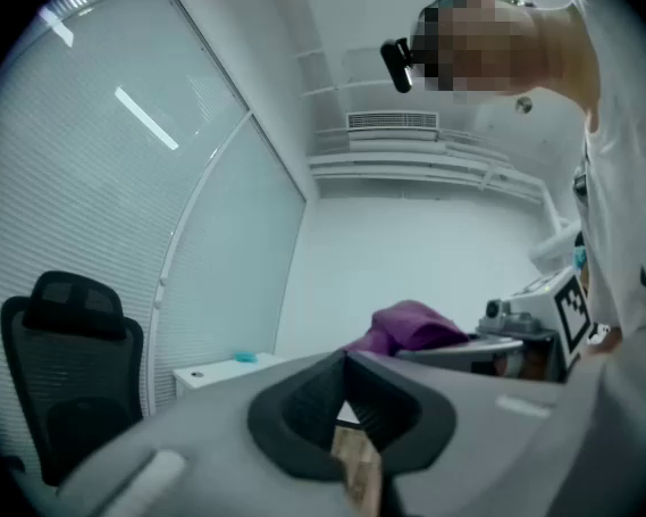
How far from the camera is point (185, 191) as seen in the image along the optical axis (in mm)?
732

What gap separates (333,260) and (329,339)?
77.5 centimetres

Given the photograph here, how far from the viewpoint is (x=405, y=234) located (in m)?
1.686

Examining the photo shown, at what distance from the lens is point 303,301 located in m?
1.647

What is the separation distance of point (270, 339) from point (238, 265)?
2.489 ft

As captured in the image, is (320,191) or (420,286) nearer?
(420,286)

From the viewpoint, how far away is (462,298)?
1.273 meters

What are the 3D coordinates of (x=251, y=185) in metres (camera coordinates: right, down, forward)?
(-0.524, -0.530, 1.170)

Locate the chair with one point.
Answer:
[70, 366]

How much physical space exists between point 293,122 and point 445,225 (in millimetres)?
1933

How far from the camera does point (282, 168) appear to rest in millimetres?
1477

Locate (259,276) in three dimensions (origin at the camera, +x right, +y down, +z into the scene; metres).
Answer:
(-0.504, 0.140, 1.320)

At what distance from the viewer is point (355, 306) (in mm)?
1512

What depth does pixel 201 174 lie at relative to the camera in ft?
2.613

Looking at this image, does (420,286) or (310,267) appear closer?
(420,286)

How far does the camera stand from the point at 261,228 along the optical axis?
131.7cm

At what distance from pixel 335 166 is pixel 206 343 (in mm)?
2044
